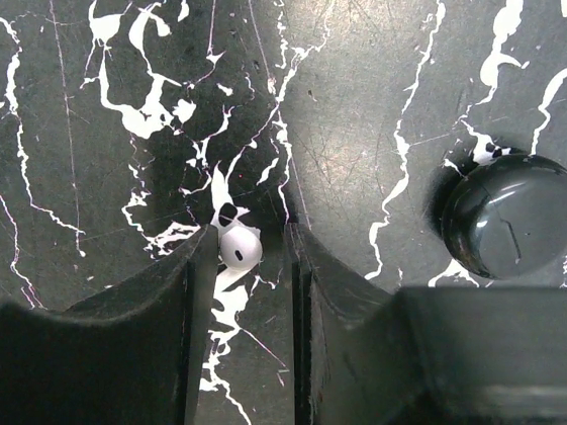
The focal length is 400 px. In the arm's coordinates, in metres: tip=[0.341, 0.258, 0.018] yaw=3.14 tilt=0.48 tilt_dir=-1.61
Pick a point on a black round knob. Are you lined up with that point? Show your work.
Black round knob: at (511, 218)
Going straight down, the gripper lands at: (250, 226)
Gap right in the image ~ 0.090 m
Gap up in the image ~ 0.011 m
Image right, in the arm's axes = (cos(yaw), sin(yaw)) = (cos(3.14), sin(3.14)) = (-1.000, 0.002)
Image up, in the arm's axes = (-sin(yaw), cos(yaw)) = (-0.002, -1.000)
Move = gap right * image right + gap up * image up = 0.090 * (-1.000, 0.002) + 0.011 * (-0.002, -1.000) = (-0.090, -0.011) m
Goal = tip + move = (0.341, 0.258) + (-0.090, -0.011) = (0.251, 0.247) m
Length of the move = sqrt((-0.090)**2 + (-0.011)**2) = 0.091 m
Lined up (within 0.02 m)? 0.091 >= 0.02, so no
